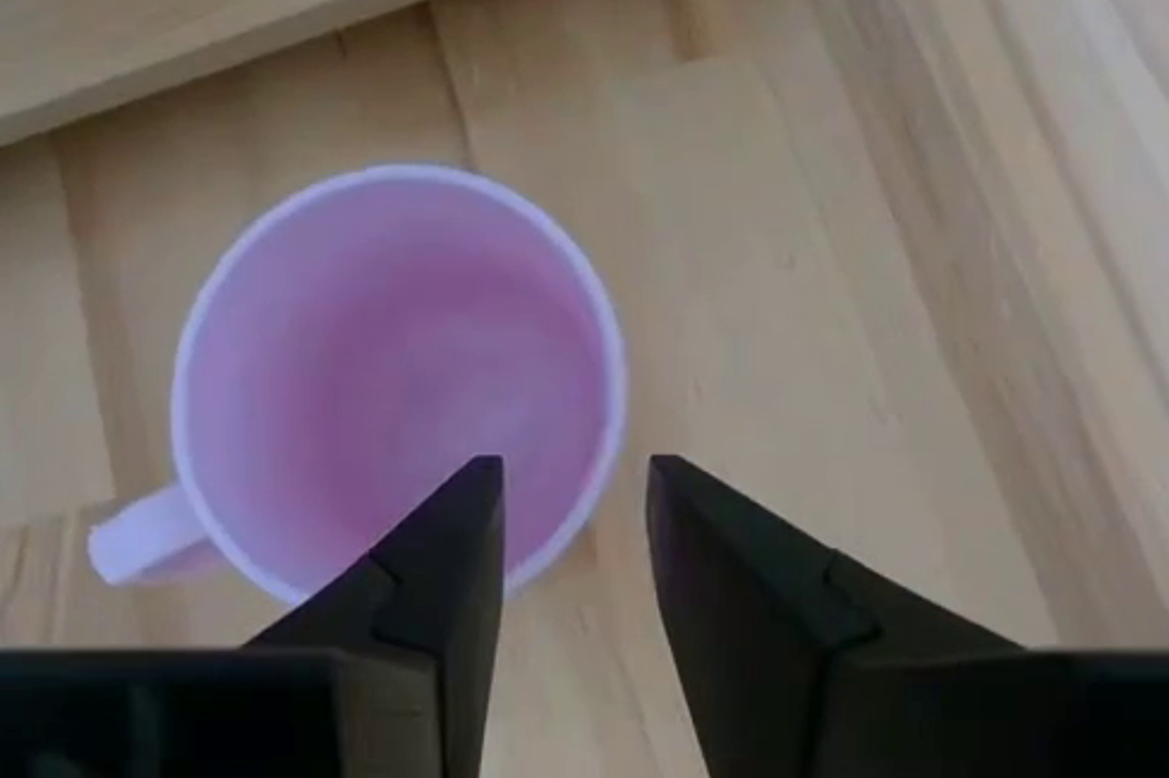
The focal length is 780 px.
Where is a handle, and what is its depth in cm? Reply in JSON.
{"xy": [149, 546], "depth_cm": 15.8}
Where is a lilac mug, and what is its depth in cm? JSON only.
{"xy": [401, 343], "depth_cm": 21.4}
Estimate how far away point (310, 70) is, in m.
0.260
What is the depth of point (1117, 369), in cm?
21.2
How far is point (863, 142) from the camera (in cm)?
23.2
